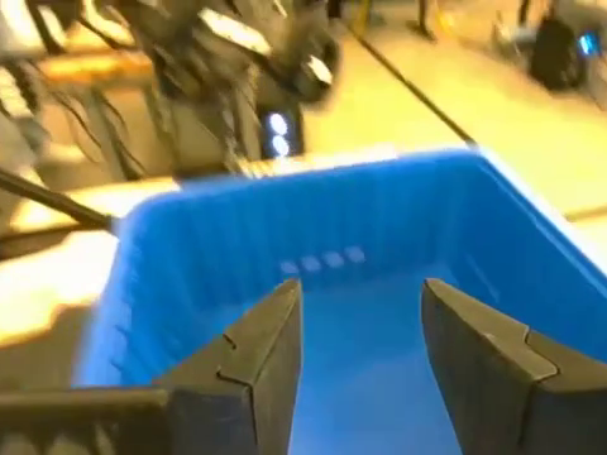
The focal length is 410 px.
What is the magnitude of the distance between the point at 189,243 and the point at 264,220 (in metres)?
0.10

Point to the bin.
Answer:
(157, 264)

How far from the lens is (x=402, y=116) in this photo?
298.0 cm

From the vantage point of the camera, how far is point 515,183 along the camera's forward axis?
0.45 m

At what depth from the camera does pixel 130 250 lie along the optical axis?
41.9 cm

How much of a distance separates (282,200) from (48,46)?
1620mm

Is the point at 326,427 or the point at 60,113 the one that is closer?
the point at 326,427

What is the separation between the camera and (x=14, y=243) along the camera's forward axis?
73.4 cm

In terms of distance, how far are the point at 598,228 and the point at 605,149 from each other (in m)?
0.85

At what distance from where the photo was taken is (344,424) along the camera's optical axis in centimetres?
45.3

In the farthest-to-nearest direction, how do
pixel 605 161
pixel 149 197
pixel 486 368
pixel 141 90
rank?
pixel 605 161, pixel 141 90, pixel 149 197, pixel 486 368

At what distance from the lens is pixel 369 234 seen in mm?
564

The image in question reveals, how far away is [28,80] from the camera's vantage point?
1.61 meters

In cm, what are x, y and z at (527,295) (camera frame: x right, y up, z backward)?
(24.4, -7.4, -43.2)

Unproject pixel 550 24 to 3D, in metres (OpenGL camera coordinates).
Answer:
(1.911, 1.570, -3.032)

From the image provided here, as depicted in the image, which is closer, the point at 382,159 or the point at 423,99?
the point at 382,159

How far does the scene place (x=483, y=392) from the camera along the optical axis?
71 mm

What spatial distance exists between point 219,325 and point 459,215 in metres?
0.35
